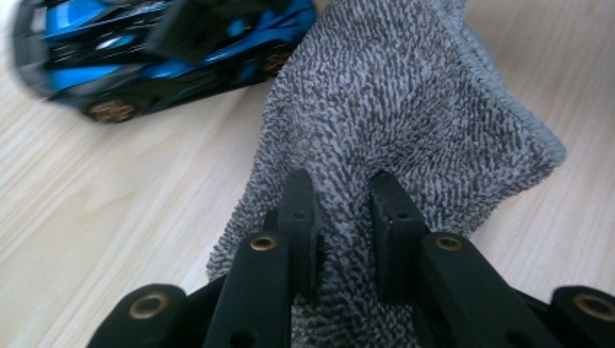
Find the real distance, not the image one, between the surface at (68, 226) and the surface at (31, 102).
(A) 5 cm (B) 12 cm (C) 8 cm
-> (C) 8 cm
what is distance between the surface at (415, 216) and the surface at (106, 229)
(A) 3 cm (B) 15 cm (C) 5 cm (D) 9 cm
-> (B) 15 cm
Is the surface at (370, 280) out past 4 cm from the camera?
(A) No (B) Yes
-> (B) Yes
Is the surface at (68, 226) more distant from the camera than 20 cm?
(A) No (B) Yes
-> (A) No
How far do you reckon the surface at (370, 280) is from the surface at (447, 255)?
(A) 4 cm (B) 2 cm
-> (B) 2 cm
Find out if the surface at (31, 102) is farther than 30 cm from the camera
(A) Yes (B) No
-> (B) No
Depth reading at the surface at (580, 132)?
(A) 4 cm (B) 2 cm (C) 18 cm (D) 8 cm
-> (C) 18 cm
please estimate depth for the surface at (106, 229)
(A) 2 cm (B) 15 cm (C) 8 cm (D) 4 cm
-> (B) 15 cm
